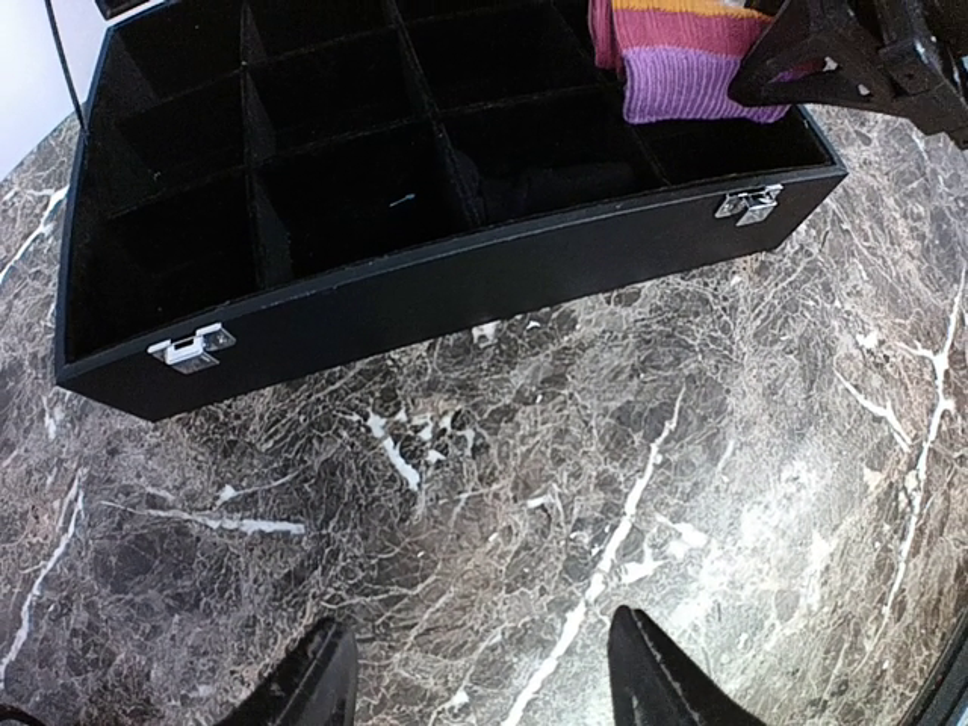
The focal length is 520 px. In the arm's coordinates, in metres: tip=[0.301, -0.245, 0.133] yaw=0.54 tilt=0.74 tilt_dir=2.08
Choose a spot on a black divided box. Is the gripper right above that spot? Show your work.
Black divided box: pixel (318, 185)
Spot straight below the gripper: (473, 581)
Error right in the picture ≈ -0.071 m
Error up in the picture ≈ 0.175 m
Picture right, in the arm's axes = (cos(yaw), sin(yaw)) = (cos(0.54), sin(0.54)) = (0.858, 0.514)
Picture up, in the arm's axes = (-sin(yaw), cos(yaw)) = (-0.514, 0.858)
Move = error right · picture right + error up · picture up = -0.071 · (0.858, 0.514) + 0.175 · (-0.514, 0.858) = (-0.151, 0.114) m
Goal = tip + move = (0.301, -0.245) + (-0.151, 0.114) = (0.150, -0.131) m
Distance to move = √((-0.151)² + 0.114²) = 0.189 m
Lined up (within 0.02 m)? 0.189 ≥ 0.02, so no
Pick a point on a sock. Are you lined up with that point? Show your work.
Sock: pixel (681, 52)
Spot straight below the gripper: (473, 581)
Error right in the picture ≈ 0.079 m
Error up in the picture ≈ 0.181 m
Picture right, in the arm's axes = (cos(yaw), sin(yaw)) = (cos(0.54), sin(0.54)) = (0.858, 0.514)
Picture up, in the arm's axes = (-sin(yaw), cos(yaw)) = (-0.514, 0.858)
Move = error right · picture right + error up · picture up = 0.079 · (0.858, 0.514) + 0.181 · (-0.514, 0.858) = (-0.025, 0.196) m
Goal = tip + move = (0.301, -0.245) + (-0.025, 0.196) = (0.276, -0.049) m
Distance to move = √((-0.025)² + 0.196²) = 0.198 m
Lined up (within 0.02 m)? 0.198 ≥ 0.02, so no
